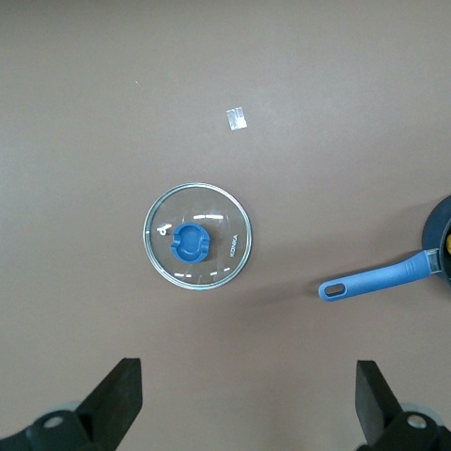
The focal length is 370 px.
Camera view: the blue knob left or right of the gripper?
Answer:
left
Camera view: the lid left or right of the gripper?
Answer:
left
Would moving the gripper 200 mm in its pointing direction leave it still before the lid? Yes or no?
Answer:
yes
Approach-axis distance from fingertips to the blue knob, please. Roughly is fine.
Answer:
roughly 372 mm
